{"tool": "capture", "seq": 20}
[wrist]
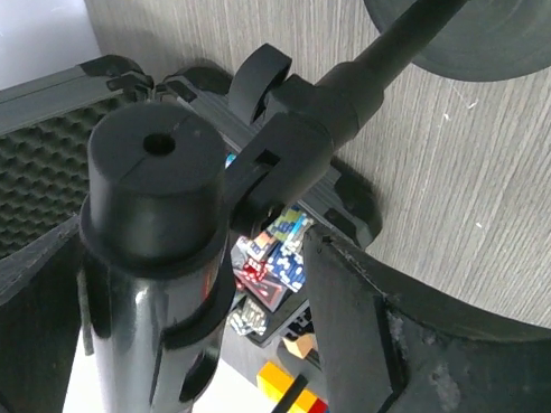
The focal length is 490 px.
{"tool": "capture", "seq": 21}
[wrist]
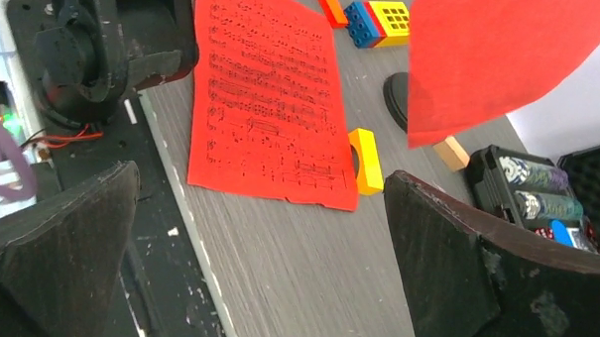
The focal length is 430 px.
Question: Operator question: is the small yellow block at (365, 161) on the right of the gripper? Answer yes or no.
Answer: yes

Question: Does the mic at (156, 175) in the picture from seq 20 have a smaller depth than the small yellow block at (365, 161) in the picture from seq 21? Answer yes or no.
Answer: yes

